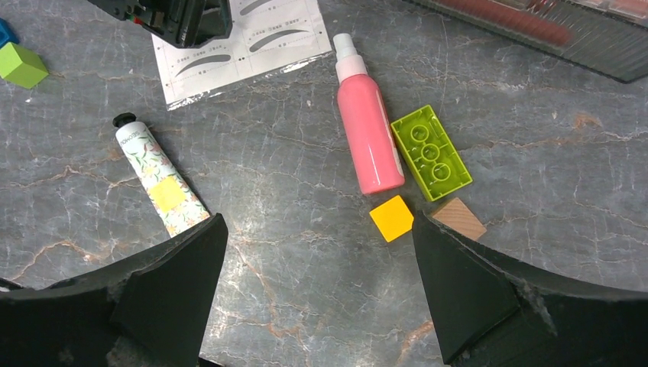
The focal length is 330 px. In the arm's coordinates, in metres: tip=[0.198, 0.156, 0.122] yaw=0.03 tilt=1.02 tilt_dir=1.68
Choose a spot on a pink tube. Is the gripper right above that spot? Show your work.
Pink tube: pixel (374, 153)
Spot straight below the gripper: (339, 223)
Error right in the picture ≈ 0.028 m
Error up in the picture ≈ 0.049 m
Picture right, in the arm's axes = (cos(yaw), sin(yaw)) = (cos(0.03), sin(0.03)) = (1.000, 0.030)
Picture up, in the arm's axes = (-sin(yaw), cos(yaw)) = (-0.030, 1.000)
Move = error right · picture right + error up · picture up = 0.028 · (1.000, 0.030) + 0.049 · (-0.030, 1.000) = (0.027, 0.050) m
New position = tip + move = (0.198, 0.156) + (0.027, 0.050) = (0.225, 0.206) m
Length of the move = √(0.027² + 0.050²) = 0.057 m
Lined up (within 0.02 m)? 0.057 ≥ 0.02, so no
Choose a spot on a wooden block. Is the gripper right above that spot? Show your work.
Wooden block: pixel (453, 214)
Spot straight below the gripper: (339, 223)
Error right in the picture ≈ 0.080 m
Error up in the picture ≈ 0.006 m
Picture right, in the arm's axes = (cos(yaw), sin(yaw)) = (cos(0.03), sin(0.03)) = (1.000, 0.030)
Picture up, in the arm's axes = (-sin(yaw), cos(yaw)) = (-0.030, 1.000)
Move = error right · picture right + error up · picture up = 0.080 · (1.000, 0.030) + 0.006 · (-0.030, 1.000) = (0.080, 0.008) m
New position = tip + move = (0.198, 0.156) + (0.080, 0.008) = (0.278, 0.164) m
Length of the move = √(0.080² + 0.008²) = 0.080 m
Lined up (within 0.02 m)? 0.080 ≥ 0.02, so no
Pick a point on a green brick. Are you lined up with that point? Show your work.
Green brick: pixel (23, 70)
Spot straight below the gripper: (339, 223)
Error right in the picture ≈ -0.279 m
Error up in the picture ≈ 0.135 m
Picture right, in the arm's axes = (cos(yaw), sin(yaw)) = (cos(0.03), sin(0.03)) = (1.000, 0.030)
Picture up, in the arm's axes = (-sin(yaw), cos(yaw)) = (-0.030, 1.000)
Move = error right · picture right + error up · picture up = -0.279 · (1.000, 0.030) + 0.135 · (-0.030, 1.000) = (-0.283, 0.127) m
New position = tip + move = (0.198, 0.156) + (-0.283, 0.127) = (-0.085, 0.283) m
Length of the move = √((-0.283)² + 0.127²) = 0.310 m
Lined up (within 0.02 m)? 0.310 ≥ 0.02, so no
